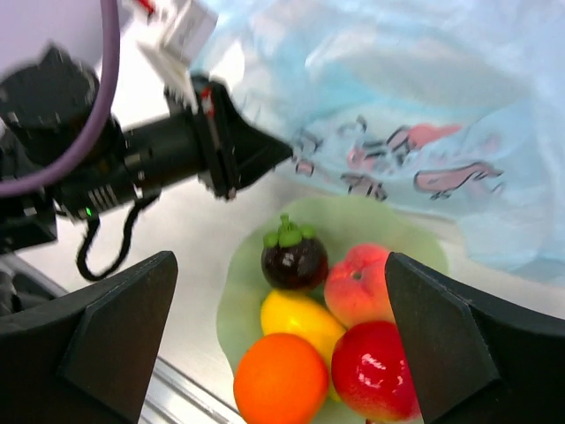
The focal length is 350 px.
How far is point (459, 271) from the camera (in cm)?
34.9
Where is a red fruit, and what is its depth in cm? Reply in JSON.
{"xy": [372, 377], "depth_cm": 24.7}
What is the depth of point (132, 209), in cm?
29.6
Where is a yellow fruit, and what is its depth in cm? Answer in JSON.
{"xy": [291, 313], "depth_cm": 32.8}
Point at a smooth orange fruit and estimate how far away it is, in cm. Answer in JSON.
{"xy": [281, 383], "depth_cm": 25.6}
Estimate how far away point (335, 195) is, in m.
0.378
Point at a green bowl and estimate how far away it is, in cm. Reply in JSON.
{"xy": [346, 221], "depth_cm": 35.5}
